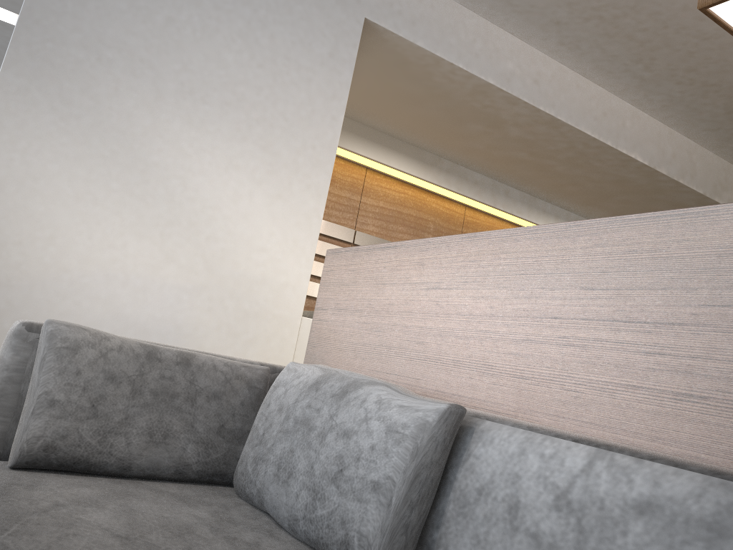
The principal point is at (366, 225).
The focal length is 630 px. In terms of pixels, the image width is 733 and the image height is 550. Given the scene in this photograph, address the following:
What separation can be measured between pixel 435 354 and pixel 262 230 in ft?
4.03

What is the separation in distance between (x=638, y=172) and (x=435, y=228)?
4.59 ft

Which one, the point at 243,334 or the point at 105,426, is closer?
the point at 105,426

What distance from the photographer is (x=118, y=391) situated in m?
1.38

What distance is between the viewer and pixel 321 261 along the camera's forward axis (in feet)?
13.4

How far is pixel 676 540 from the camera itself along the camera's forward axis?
2.38 ft

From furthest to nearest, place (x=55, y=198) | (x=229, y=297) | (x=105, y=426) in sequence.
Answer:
(x=229, y=297) → (x=55, y=198) → (x=105, y=426)

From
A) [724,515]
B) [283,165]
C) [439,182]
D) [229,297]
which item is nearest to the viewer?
[724,515]

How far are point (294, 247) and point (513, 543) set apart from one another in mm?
1786

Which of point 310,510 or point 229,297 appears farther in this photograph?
point 229,297

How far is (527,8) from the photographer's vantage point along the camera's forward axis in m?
3.10

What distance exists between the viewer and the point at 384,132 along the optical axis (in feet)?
13.7

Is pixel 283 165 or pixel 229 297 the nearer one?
pixel 229 297

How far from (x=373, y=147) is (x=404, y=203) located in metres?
0.53

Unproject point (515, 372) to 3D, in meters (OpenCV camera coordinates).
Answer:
(0.29, 0.29, 1.23)

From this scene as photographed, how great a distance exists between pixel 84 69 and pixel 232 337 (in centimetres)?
109

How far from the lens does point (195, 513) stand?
116cm

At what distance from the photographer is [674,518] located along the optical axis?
740 millimetres

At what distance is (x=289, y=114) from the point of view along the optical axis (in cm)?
261

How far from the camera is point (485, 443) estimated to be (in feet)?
3.37

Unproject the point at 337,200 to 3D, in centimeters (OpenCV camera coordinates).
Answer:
(-19, -16, 418)

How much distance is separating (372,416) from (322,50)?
1.95 meters

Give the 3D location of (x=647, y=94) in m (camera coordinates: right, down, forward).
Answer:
(1.64, -0.76, 3.70)
